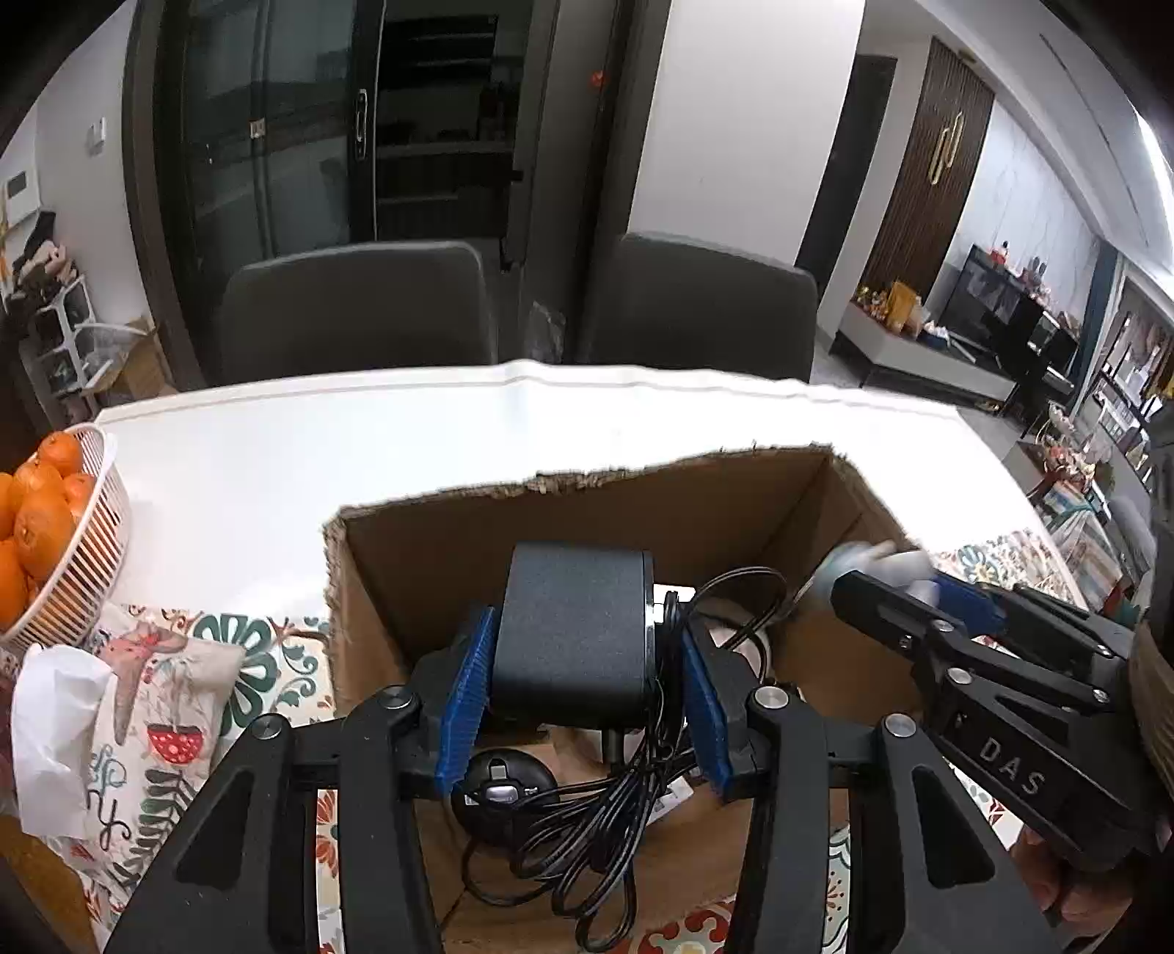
1. Suppose the camera sits at the origin with axes x right, y down, z forward. Where, in meters, is the dark grey power adapter?
(-0.001, 0.033, 0.105)
